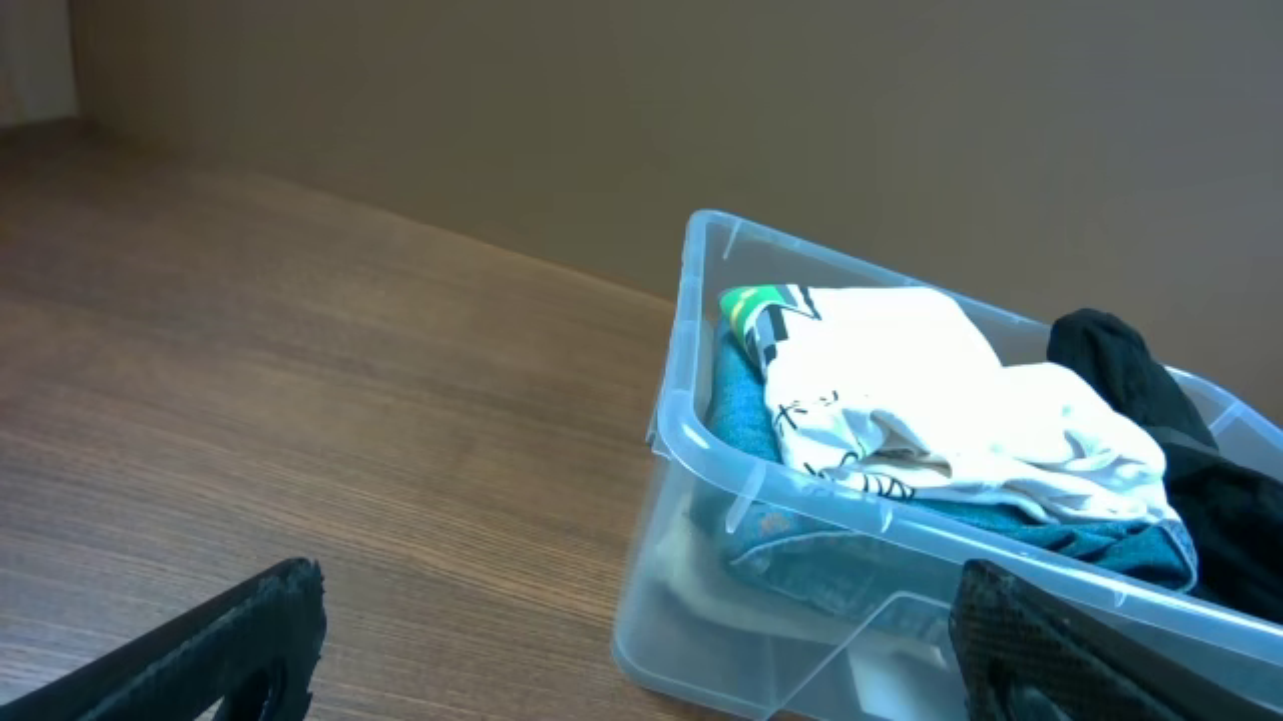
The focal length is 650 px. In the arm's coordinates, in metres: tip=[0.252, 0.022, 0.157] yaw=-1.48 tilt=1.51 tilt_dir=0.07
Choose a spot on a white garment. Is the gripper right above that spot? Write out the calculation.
White garment: pixel (907, 417)
Spot straight below the gripper: below the image
Gap right in the image ~ 0.111 m
Gap up in the image ~ 0.132 m
Image right, in the arm's axes = (cos(yaw), sin(yaw)) = (cos(-1.48), sin(-1.48)) = (0.091, -0.996)
Image up, in the arm's axes = (-sin(yaw), cos(yaw)) = (0.996, 0.091)
Move = gap right * image right + gap up * image up = 0.111 * (0.091, -0.996) + 0.132 * (0.996, 0.091) = (0.142, -0.099) m
New position = tip + move = (0.252, 0.022) + (0.142, -0.099) = (0.394, -0.077) m
Distance to move = sqrt(0.142**2 + (-0.099)**2) = 0.173 m
Lined up (within 0.02 m)? 0.173 >= 0.02, so no
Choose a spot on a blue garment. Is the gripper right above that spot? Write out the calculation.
Blue garment: pixel (786, 551)
Spot straight below the gripper: below the image
Gap right in the image ~ 0.073 m
Gap up in the image ~ 0.092 m
Image right, in the arm's axes = (cos(yaw), sin(yaw)) = (cos(-1.48), sin(-1.48)) = (0.091, -0.996)
Image up, in the arm's axes = (-sin(yaw), cos(yaw)) = (0.996, 0.091)
Move = gap right * image right + gap up * image up = 0.073 * (0.091, -0.996) + 0.092 * (0.996, 0.091) = (0.098, -0.064) m
New position = tip + move = (0.252, 0.022) + (0.098, -0.064) = (0.350, -0.042) m
Distance to move = sqrt(0.098**2 + (-0.064)**2) = 0.117 m
Lined up (within 0.02 m)? 0.117 >= 0.02, so no
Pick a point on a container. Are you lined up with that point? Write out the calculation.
Container: pixel (718, 643)
Spot straight below the gripper: below the image
Gap right in the image ~ 0.072 m
Gap up in the image ~ 0.100 m
Image right, in the arm's axes = (cos(yaw), sin(yaw)) = (cos(-1.48), sin(-1.48)) = (0.091, -0.996)
Image up, in the arm's axes = (-sin(yaw), cos(yaw)) = (0.996, 0.091)
Move = gap right * image right + gap up * image up = 0.072 * (0.091, -0.996) + 0.100 * (0.996, 0.091) = (0.106, -0.063) m
New position = tip + move = (0.252, 0.022) + (0.106, -0.063) = (0.358, -0.041) m
Distance to move = sqrt(0.106**2 + (-0.063)**2) = 0.123 m
Lined up (within 0.02 m)? 0.123 >= 0.02, so no
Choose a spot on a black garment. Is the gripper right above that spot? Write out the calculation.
Black garment: pixel (1223, 497)
Spot straight below the gripper: below the image
Gap right in the image ~ 0.305 m
Gap up in the image ~ 0.169 m
Image right, in the arm's axes = (cos(yaw), sin(yaw)) = (cos(-1.48), sin(-1.48)) = (0.091, -0.996)
Image up, in the arm's axes = (-sin(yaw), cos(yaw)) = (0.996, 0.091)
Move = gap right * image right + gap up * image up = 0.305 * (0.091, -0.996) + 0.169 * (0.996, 0.091) = (0.196, -0.288) m
New position = tip + move = (0.252, 0.022) + (0.196, -0.288) = (0.448, -0.266) m
Distance to move = sqrt(0.196**2 + (-0.288)**2) = 0.348 m
Lined up (within 0.02 m)? 0.348 >= 0.02, so no
